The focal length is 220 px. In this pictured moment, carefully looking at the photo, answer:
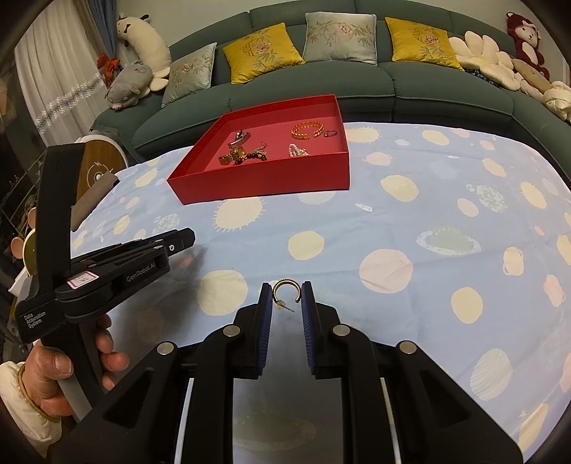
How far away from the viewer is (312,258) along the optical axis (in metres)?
0.200

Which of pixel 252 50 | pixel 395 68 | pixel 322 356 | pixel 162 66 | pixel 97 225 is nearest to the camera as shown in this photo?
pixel 322 356

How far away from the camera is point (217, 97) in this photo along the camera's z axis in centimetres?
87.7

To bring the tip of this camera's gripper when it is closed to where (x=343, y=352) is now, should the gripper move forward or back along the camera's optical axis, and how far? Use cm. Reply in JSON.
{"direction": "back", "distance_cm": 5.9}

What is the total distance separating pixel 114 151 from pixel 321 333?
4.718ft

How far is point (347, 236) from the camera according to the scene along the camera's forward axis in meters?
0.206

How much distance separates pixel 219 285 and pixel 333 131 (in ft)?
1.000

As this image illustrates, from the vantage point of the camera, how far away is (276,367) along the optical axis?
5.60 inches

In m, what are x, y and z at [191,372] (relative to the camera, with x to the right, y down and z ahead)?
(-0.035, 0.051, 0.063)

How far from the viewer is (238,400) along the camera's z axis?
128mm

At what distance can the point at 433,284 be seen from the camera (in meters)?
0.152

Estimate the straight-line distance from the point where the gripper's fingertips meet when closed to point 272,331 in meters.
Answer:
0.056

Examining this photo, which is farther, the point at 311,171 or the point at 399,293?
the point at 311,171

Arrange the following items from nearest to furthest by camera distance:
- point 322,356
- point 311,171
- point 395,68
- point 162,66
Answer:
point 322,356
point 311,171
point 395,68
point 162,66

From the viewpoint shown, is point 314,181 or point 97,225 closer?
point 314,181

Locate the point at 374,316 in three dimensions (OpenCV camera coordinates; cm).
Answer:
(6.8, 6.6, 15.1)

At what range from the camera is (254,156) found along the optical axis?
341mm

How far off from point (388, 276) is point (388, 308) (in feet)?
0.095

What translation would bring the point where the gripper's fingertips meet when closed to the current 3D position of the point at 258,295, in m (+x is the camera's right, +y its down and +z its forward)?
(-0.025, 0.019, 0.057)

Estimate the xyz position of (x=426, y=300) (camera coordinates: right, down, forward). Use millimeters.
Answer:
(114, 56, 146)

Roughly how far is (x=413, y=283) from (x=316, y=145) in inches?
10.09

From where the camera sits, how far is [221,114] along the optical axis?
858 millimetres

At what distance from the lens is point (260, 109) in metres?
0.400

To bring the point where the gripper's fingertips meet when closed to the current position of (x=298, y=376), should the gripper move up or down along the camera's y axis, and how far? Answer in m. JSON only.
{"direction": "down", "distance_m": 0.069}

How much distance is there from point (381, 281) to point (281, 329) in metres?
0.091

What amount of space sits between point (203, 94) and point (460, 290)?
1.295m
